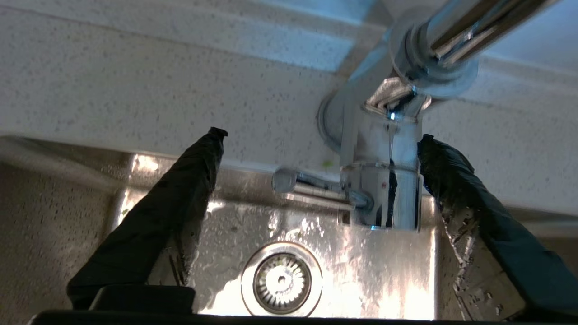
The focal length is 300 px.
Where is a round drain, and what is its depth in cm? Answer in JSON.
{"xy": [282, 279], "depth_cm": 39.4}
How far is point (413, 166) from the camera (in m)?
0.15
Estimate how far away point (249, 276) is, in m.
0.39
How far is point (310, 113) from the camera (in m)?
0.22
